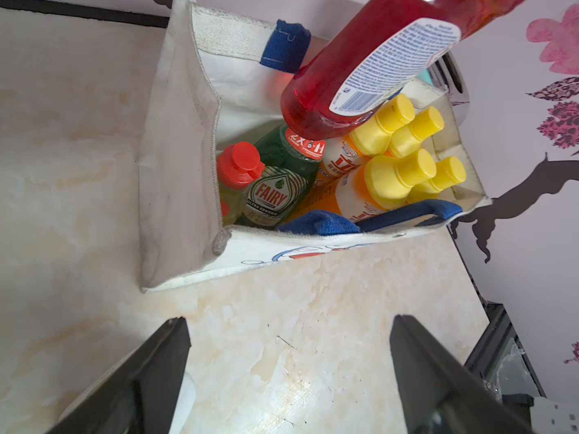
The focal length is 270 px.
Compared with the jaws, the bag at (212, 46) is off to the left.
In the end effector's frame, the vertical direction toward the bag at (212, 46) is up.
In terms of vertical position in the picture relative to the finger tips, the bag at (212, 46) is further up.
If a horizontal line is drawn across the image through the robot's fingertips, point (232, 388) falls below it.
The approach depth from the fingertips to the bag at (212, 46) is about 14.2 centimeters.
